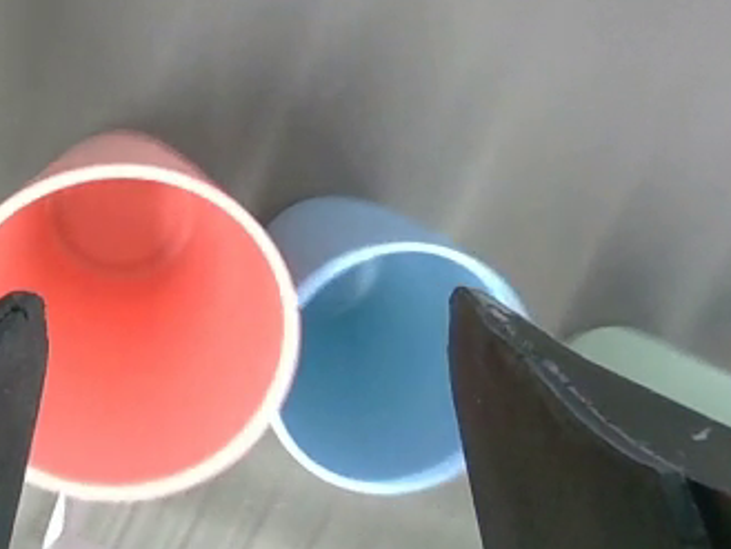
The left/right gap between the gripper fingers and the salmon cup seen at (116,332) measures 0.042 meters to the left.
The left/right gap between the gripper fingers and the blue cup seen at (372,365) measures 0.046 meters to the right.
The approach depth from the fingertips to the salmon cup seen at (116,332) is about 0.072 meters.
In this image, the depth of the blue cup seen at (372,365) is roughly 0.307 meters.
